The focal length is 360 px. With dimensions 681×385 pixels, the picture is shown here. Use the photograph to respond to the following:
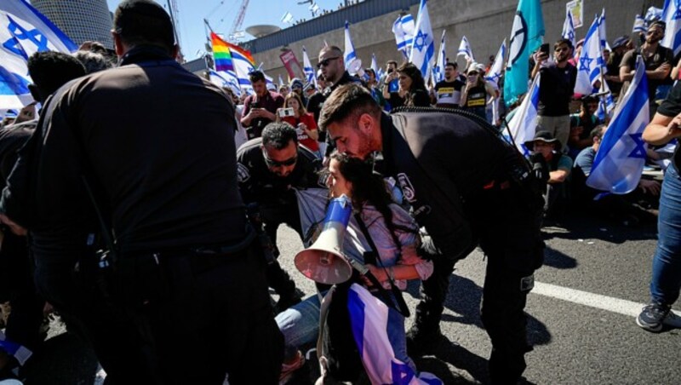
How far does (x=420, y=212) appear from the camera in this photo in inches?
59.1

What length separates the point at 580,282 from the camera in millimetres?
3154

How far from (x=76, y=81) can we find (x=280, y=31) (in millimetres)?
37429

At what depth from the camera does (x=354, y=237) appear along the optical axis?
2.14m

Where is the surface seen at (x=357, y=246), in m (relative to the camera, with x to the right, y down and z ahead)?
(0.10, 0.32, 2.12)

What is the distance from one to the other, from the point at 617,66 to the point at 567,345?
25.6 ft

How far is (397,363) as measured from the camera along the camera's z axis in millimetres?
1652

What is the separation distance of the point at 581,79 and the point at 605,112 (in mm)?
781

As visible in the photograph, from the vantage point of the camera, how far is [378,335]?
1661 mm

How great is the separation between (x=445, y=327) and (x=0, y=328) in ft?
12.1

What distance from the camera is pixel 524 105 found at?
4.62 metres

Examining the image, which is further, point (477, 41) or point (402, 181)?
point (477, 41)

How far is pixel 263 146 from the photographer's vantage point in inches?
109

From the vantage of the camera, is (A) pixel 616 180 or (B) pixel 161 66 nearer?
(B) pixel 161 66

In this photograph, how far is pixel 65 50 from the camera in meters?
4.20

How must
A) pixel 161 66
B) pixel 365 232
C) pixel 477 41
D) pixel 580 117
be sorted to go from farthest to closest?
pixel 477 41 → pixel 580 117 → pixel 365 232 → pixel 161 66

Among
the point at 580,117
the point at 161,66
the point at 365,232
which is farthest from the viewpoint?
the point at 580,117

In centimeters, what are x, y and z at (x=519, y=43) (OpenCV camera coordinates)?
(292, -242, 589)

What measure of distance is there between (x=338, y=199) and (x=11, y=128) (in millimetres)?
1677

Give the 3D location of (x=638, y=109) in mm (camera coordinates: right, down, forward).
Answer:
(3100, -865, 3760)

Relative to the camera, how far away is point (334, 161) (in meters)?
2.20

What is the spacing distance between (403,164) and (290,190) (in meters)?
1.58

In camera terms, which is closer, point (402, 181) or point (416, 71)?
point (402, 181)
